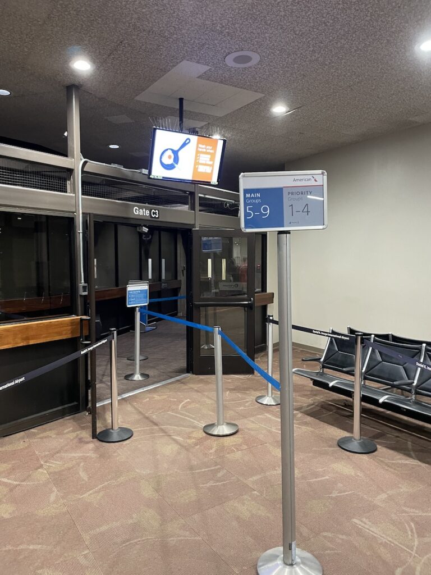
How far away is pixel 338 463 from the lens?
314 centimetres

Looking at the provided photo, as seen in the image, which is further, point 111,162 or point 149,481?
point 111,162

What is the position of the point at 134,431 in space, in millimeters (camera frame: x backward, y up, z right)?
(-3723, -1337, -753)

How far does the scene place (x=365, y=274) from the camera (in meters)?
6.09

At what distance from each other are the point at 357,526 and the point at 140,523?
4.26 ft

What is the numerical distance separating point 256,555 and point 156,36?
3.59 metres

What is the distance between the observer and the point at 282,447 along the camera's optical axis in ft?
6.58

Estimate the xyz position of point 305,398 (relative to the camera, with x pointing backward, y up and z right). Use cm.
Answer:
(-461, -128, 103)

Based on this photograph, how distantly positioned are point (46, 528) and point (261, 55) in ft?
12.6

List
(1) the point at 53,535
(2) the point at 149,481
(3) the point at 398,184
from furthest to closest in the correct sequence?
(3) the point at 398,184 → (2) the point at 149,481 → (1) the point at 53,535

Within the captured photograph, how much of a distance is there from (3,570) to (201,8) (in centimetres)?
359

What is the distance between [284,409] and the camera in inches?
77.7

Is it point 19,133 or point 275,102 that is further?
point 19,133

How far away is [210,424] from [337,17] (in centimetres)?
352

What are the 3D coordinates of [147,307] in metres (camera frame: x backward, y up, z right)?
(-9.45, -0.47, -1.61)

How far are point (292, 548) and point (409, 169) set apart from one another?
16.5 feet

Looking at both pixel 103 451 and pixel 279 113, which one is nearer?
pixel 103 451

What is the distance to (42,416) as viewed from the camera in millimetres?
3900

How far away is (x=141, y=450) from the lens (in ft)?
11.0

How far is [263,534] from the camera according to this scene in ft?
7.64

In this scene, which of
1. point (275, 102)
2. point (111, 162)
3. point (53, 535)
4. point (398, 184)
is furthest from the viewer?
point (111, 162)

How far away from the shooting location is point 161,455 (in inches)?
129

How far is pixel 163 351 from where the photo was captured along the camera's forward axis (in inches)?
274
